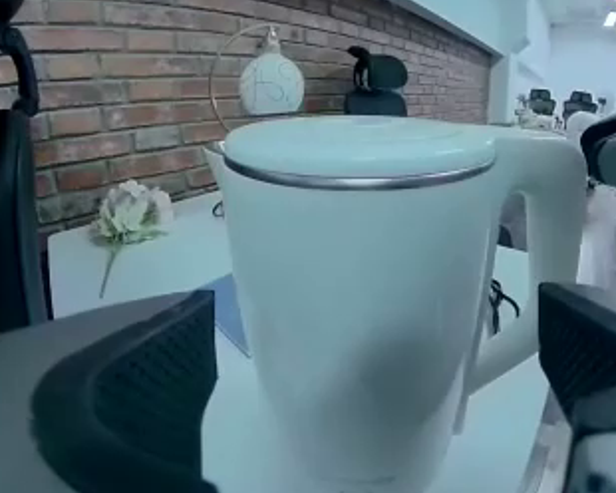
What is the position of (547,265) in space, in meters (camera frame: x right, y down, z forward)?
(0.131, 0.019, 0.140)

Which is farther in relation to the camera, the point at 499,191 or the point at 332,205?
the point at 499,191

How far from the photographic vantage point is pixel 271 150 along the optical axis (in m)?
0.114

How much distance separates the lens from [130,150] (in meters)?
0.639

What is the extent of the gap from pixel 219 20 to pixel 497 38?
89.93 inches

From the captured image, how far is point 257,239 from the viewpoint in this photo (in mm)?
117

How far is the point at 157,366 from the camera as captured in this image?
98mm

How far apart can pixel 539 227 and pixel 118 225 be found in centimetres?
60.8

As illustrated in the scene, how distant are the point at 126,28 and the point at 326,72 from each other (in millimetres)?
632

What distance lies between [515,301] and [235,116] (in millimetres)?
765

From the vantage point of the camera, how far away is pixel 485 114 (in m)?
2.189

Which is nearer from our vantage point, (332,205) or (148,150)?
(332,205)

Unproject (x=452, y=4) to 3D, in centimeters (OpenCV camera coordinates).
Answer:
(70.3, -121.3, 107.2)

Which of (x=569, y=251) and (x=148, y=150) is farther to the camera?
(x=148, y=150)

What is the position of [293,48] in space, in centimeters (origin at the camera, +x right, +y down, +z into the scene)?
(-7.1, -58.7, 79.0)

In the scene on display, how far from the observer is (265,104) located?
528 mm

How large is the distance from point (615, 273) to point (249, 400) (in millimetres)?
2044

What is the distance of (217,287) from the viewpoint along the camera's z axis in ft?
1.442

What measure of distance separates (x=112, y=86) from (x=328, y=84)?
2.198 feet

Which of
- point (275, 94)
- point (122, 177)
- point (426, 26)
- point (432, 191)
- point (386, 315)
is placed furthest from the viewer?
point (426, 26)

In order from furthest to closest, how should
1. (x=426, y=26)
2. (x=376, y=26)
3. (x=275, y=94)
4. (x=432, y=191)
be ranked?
1. (x=426, y=26)
2. (x=376, y=26)
3. (x=275, y=94)
4. (x=432, y=191)

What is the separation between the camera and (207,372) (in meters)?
0.128

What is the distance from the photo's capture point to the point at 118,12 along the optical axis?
0.486 m
